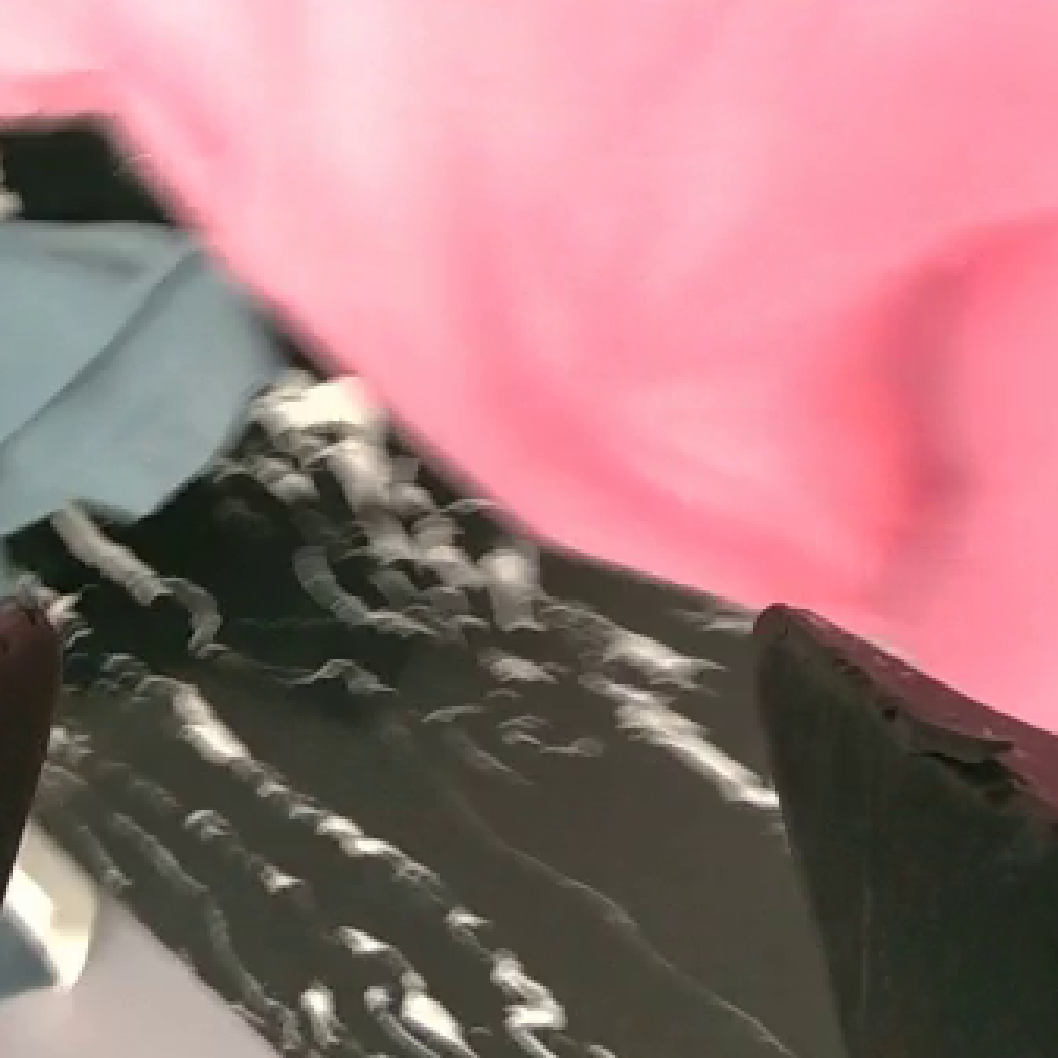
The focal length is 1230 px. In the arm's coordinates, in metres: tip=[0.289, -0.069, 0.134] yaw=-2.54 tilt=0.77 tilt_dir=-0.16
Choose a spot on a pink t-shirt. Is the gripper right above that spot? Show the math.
Pink t-shirt: at (836, 142)
Where the gripper would land: (736, 409)
Error right in the picture: about 0.010 m
Error up in the picture: about 0.050 m
Picture right, in the arm's axes = (cos(yaw), sin(yaw)) = (cos(-2.54), sin(-2.54)) = (-0.824, -0.566)
Picture up, in the arm's axes = (-sin(yaw), cos(yaw)) = (0.566, -0.824)
Move = error right * picture right + error up * picture up = 0.010 * (-0.824, -0.566) + 0.050 * (0.566, -0.824) = (0.020, -0.047) m
Target = tip + move = (0.289, -0.069) + (0.020, -0.047) = (0.309, -0.116) m
Length of the move = sqrt(0.020^2 + (-0.047)^2) = 0.051 m
Lined up (within 0.02 m)? 0.051 >= 0.02, so no
